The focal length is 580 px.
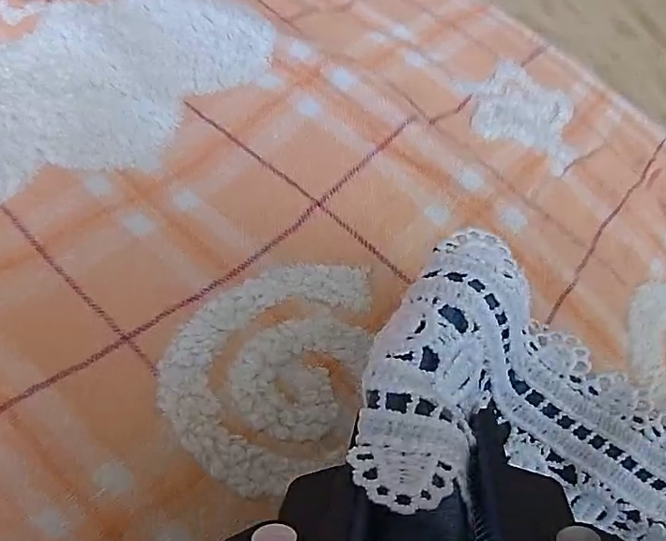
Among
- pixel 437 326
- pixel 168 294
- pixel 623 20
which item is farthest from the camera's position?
pixel 623 20

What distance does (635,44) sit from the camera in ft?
1.102

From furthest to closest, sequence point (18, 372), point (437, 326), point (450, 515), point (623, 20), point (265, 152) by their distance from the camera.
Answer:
1. point (623, 20)
2. point (265, 152)
3. point (18, 372)
4. point (437, 326)
5. point (450, 515)

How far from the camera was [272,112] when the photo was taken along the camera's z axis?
0.196 metres

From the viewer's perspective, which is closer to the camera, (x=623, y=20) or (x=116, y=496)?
(x=116, y=496)

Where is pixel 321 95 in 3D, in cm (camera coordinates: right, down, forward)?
(-0.5, -6.2, 20.1)

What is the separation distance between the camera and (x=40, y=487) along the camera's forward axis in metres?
0.115

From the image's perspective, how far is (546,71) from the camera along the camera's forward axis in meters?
0.263

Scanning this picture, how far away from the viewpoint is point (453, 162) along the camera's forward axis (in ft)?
0.649

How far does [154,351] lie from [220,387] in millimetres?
19

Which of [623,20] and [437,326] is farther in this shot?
[623,20]

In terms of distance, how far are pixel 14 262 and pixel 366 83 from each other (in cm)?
13.5

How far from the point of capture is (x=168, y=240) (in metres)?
0.163

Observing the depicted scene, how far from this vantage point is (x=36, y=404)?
126 mm

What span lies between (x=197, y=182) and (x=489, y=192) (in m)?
0.099

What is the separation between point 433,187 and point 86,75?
0.130m

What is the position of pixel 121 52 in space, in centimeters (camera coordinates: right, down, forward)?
(-8.1, -8.1, 19.6)

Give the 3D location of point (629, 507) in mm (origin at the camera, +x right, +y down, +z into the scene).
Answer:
(57, 47, 96)

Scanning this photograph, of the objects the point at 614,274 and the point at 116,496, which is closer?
the point at 116,496

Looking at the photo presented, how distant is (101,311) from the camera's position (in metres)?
0.145

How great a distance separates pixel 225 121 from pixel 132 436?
0.357 ft

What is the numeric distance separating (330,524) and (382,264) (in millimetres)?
106

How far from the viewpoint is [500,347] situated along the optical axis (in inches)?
4.21
